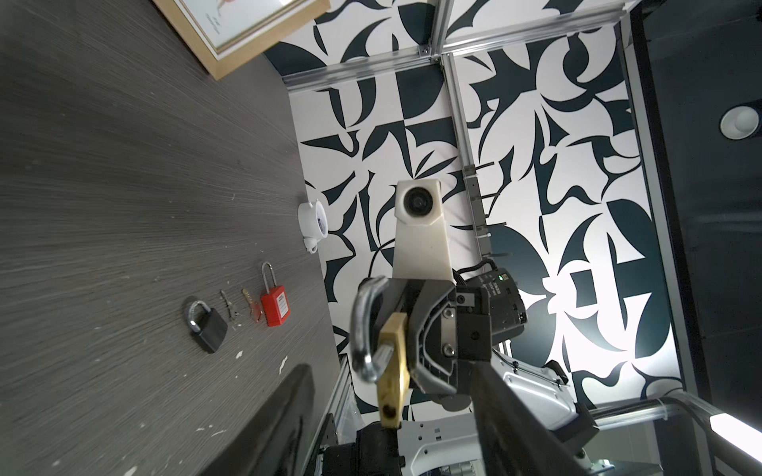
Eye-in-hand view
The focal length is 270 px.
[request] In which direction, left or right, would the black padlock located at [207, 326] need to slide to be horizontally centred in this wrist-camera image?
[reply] Right.
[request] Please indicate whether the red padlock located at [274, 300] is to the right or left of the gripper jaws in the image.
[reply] Left.
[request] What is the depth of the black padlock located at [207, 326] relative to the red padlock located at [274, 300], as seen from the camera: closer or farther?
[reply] Closer.
